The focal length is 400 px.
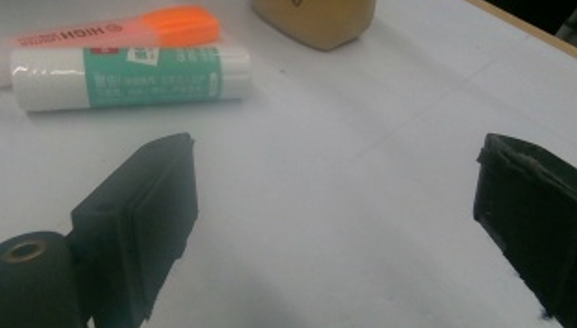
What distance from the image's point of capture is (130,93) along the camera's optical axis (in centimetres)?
17.4

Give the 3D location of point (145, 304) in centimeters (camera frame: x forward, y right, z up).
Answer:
(7.4, -2.6, -2.5)

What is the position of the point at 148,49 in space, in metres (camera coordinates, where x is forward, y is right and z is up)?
(0.177, -0.061, 0.051)

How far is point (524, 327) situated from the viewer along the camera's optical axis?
5.83 inches

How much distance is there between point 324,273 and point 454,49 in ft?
0.76

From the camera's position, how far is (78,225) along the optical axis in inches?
2.62

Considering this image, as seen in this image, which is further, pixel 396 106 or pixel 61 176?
pixel 396 106

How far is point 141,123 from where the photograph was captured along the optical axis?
0.595 feet

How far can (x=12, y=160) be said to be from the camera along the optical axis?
0.15m

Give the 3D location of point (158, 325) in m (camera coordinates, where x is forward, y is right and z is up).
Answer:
(0.125, -0.039, -0.049)

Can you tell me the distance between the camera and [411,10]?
1.120ft

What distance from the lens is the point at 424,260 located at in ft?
0.53

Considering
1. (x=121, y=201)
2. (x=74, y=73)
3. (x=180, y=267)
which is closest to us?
(x=121, y=201)

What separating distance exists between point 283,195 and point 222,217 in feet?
0.09

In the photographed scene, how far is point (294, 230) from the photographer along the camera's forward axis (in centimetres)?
15.8

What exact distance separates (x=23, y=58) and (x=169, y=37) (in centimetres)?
7.5

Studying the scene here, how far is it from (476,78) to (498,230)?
0.22m

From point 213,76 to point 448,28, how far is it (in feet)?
0.78

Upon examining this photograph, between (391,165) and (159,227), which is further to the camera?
(391,165)

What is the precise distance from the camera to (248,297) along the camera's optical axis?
13.6 centimetres

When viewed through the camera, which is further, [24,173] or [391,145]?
[391,145]

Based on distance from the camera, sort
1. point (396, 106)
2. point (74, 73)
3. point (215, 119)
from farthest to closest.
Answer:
point (396, 106) > point (215, 119) > point (74, 73)

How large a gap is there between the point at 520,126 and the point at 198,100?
7.71 inches
